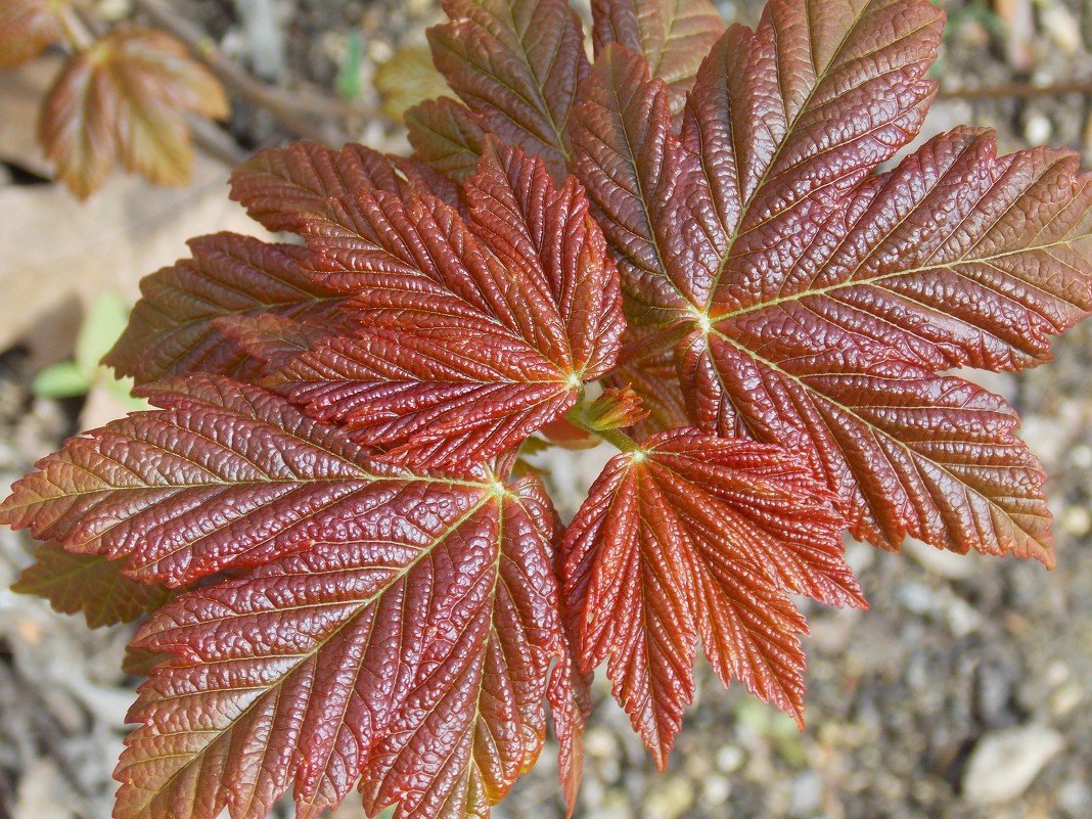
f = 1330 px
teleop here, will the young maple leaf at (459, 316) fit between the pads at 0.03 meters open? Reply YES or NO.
NO.
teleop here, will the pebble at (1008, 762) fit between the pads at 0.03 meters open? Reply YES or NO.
YES.
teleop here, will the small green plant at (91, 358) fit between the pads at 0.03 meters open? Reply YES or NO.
YES.
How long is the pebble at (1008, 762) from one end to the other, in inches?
1.0 inches.
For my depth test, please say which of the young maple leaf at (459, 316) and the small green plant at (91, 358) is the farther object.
The small green plant.
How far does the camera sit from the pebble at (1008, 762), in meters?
0.300 meters.
